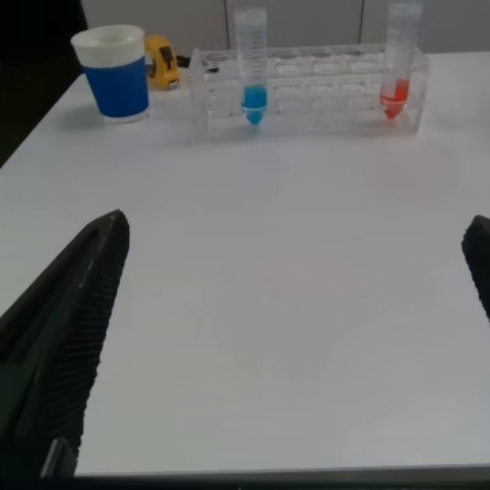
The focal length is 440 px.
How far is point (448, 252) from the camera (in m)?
0.327
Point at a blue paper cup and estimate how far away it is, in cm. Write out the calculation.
Pixel: (109, 45)
Edges: (106, 27), (113, 122)
Apparent size = sqrt((113 - 106)^2 + (122 - 27)^2) = 95 px
Physical size: about 10.6 cm
Depth = focal length * physical size / apparent size = 440 * 10.6 / 95 = 49.1 cm
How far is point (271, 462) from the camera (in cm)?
21.8
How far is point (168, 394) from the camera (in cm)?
25.0
